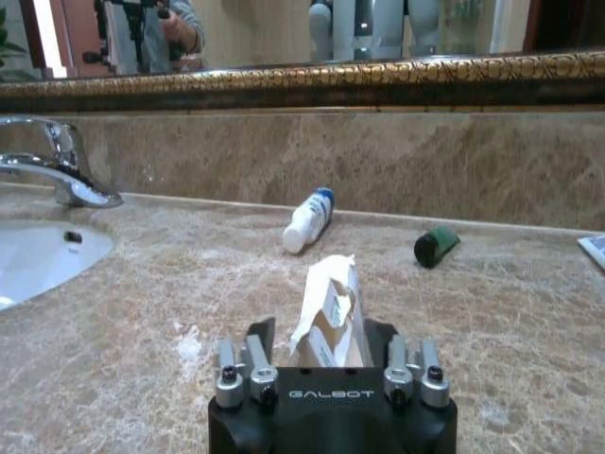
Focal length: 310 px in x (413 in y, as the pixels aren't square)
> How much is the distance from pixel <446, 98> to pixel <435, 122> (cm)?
2.8cm
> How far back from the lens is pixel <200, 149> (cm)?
58.8cm
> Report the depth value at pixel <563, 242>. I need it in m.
0.405m
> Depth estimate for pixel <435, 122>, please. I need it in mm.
459mm
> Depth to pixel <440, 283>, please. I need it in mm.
326mm
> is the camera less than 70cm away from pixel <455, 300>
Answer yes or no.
Yes
